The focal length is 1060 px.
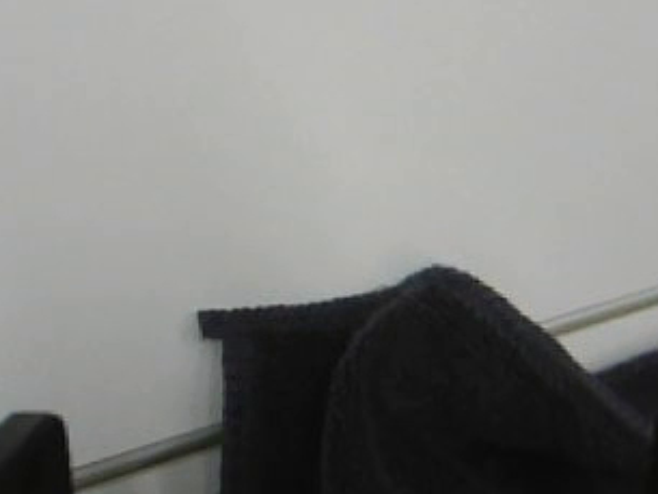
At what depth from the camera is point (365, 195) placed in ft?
0.715

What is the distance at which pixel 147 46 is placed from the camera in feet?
0.761

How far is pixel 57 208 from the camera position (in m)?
0.209

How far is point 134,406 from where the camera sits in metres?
0.191

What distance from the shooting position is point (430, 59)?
0.783 ft

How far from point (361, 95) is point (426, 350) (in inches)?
2.50

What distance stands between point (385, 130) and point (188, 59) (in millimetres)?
46

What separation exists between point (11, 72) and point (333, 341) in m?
0.090

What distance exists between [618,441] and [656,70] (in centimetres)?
9.5

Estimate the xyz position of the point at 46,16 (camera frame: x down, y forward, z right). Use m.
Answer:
(-0.050, 0.233, -0.062)

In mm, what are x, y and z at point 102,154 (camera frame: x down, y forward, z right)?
(-19, 217, -46)

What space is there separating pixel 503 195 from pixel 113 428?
0.300 ft

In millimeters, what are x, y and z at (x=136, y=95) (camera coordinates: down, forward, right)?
(-32, 225, -41)

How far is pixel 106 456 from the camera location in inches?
7.31

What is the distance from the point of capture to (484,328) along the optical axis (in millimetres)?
198

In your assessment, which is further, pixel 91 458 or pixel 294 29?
pixel 294 29

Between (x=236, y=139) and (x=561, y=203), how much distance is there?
0.070 metres

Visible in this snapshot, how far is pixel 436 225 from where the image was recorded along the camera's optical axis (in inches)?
8.50

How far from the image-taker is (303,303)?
0.204m
